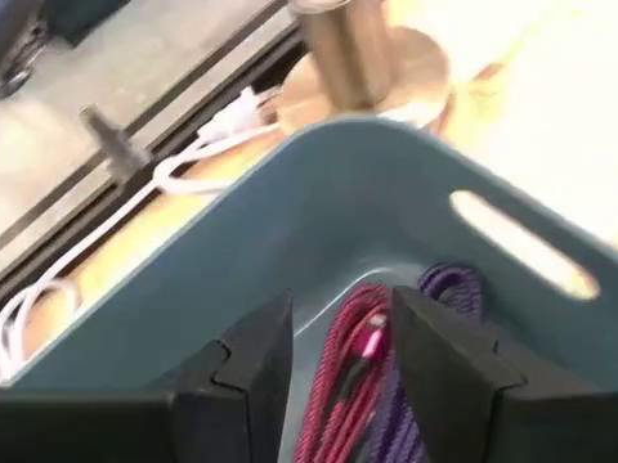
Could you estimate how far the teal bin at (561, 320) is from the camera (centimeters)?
12.2

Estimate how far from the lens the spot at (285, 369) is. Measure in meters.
0.088

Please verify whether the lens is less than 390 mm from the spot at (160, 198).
Yes

